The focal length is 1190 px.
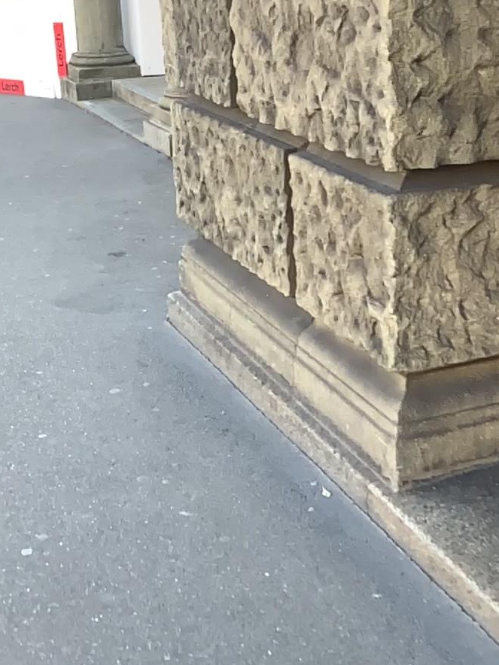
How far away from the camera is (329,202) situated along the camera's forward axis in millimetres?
3126

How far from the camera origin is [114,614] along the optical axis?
2721 millimetres

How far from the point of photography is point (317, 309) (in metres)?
3.30

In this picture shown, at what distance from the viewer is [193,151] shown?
410cm

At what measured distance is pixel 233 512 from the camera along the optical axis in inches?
122

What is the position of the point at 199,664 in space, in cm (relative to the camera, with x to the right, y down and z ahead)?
(-10, 67, 252)

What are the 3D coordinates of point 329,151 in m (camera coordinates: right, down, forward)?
(0.20, -0.46, 3.03)

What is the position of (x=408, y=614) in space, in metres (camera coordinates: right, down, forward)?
(0.34, 0.60, 2.60)

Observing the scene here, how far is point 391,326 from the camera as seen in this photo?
2858mm

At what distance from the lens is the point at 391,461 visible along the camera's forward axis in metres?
2.98

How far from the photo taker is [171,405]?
3.80 metres

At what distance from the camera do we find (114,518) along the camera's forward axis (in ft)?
10.3
